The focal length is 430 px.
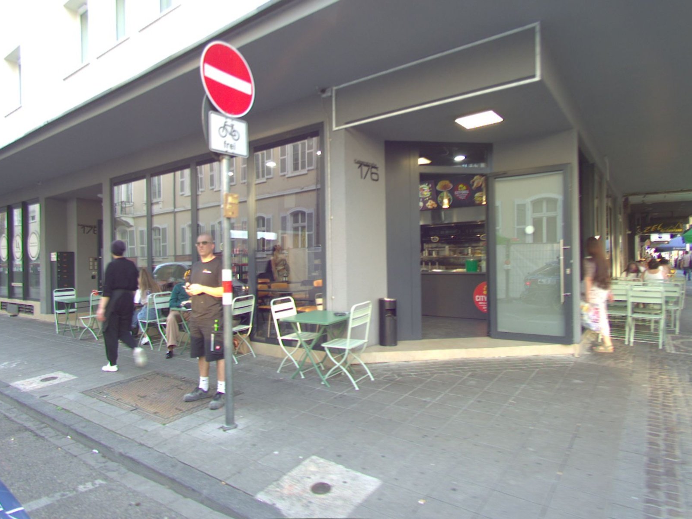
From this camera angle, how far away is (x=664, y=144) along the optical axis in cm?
897

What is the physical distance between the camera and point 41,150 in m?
7.85

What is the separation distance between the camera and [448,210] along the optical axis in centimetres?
1049

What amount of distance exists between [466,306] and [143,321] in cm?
584

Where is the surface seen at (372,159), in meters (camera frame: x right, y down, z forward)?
(0.35, -1.31, 5.84)

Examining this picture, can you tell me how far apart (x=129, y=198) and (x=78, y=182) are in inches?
60.0

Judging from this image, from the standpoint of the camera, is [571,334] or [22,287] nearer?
[571,334]

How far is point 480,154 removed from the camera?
7.36m

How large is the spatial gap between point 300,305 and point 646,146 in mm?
7947

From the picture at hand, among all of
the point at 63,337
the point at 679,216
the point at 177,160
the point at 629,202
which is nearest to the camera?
the point at 177,160

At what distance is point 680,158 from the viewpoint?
33.6 feet

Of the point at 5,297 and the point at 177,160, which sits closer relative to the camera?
the point at 177,160

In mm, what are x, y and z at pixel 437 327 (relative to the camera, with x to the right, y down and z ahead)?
(1491, 1084, 7142)

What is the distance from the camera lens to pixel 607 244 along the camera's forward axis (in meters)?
6.12

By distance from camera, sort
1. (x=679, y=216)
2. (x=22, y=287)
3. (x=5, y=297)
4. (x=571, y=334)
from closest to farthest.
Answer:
(x=571, y=334) → (x=22, y=287) → (x=5, y=297) → (x=679, y=216)

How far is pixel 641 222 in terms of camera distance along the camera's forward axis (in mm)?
21227

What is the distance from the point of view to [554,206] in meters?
5.96

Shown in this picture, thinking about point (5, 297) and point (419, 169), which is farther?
point (5, 297)

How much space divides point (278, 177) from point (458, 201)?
13.6m

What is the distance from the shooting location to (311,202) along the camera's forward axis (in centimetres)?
2080

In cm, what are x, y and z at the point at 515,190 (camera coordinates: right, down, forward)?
(240, -95, 627)

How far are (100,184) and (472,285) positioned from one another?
26.6ft

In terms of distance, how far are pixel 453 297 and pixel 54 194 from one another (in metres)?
9.68
